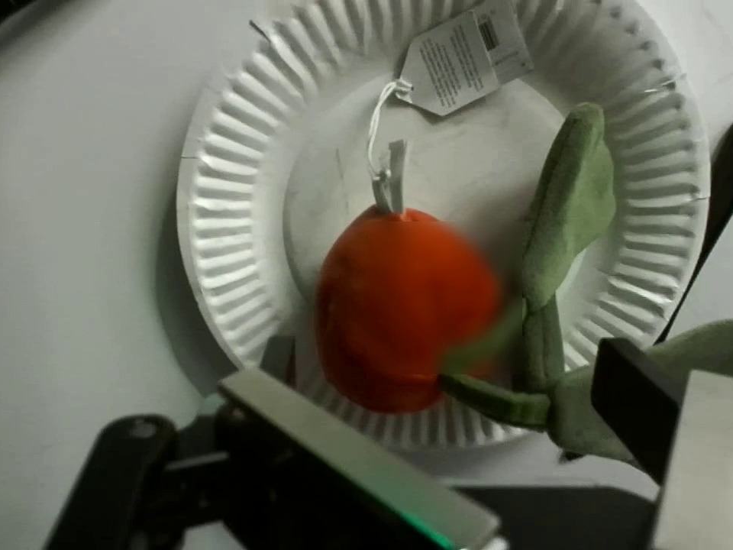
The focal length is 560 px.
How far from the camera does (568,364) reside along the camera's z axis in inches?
10.46

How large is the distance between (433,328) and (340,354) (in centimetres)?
4.0

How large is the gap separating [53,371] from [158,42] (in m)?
0.17

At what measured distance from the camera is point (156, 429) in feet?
0.33

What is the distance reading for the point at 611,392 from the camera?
0.514ft

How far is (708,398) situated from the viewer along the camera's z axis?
115mm

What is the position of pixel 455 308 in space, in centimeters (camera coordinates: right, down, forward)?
(3.3, 1.3, 21.3)

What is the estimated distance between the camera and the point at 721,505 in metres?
0.08

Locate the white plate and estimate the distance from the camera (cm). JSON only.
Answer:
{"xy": [229, 237], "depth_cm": 25.8}

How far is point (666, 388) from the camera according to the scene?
0.436 ft

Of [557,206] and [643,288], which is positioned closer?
[557,206]

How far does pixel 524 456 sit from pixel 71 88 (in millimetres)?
278

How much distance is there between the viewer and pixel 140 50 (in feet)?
0.78

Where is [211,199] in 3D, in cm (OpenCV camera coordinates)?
(-7.0, -3.4, 25.1)

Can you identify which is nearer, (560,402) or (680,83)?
(560,402)

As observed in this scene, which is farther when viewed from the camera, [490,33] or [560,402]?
[490,33]

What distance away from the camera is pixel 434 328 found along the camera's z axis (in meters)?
0.21

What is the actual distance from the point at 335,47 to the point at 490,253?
0.12 meters
